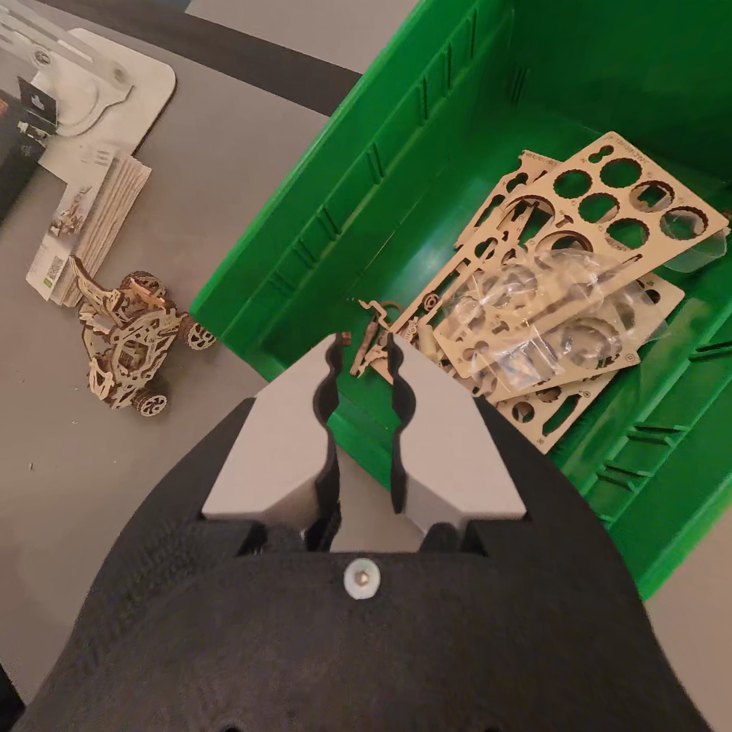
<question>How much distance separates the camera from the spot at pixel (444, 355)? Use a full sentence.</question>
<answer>In camera coordinates, the spot at pixel (444, 355) has a depth of 20.6 cm.</answer>
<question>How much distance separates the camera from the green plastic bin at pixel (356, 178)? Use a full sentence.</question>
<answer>In camera coordinates, the green plastic bin at pixel (356, 178) has a depth of 18.3 cm.</answer>
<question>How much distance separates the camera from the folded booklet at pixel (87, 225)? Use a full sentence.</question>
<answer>In camera coordinates, the folded booklet at pixel (87, 225) has a depth of 30.0 cm.</answer>
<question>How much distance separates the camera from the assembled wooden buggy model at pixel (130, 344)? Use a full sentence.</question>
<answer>In camera coordinates, the assembled wooden buggy model at pixel (130, 344) has a depth of 24.5 cm.</answer>
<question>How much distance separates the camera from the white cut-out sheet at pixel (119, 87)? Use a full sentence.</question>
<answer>In camera coordinates, the white cut-out sheet at pixel (119, 87) has a depth of 32.7 cm.</answer>
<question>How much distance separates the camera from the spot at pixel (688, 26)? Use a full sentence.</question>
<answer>In camera coordinates, the spot at pixel (688, 26) has a depth of 15.7 cm.</answer>
